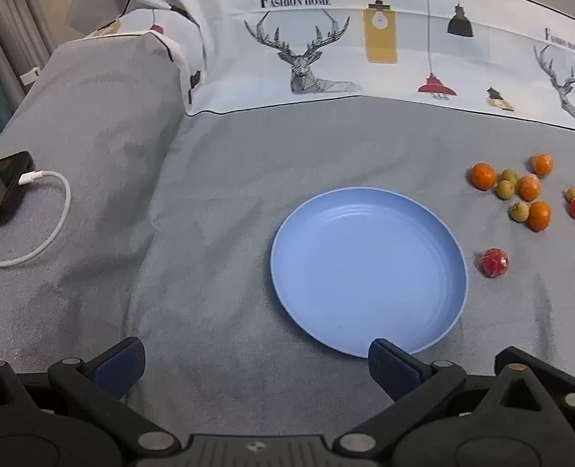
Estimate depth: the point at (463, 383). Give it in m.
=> 0.083
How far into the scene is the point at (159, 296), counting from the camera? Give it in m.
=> 0.330
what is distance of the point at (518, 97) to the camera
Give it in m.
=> 0.564
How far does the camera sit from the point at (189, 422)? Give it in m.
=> 0.255
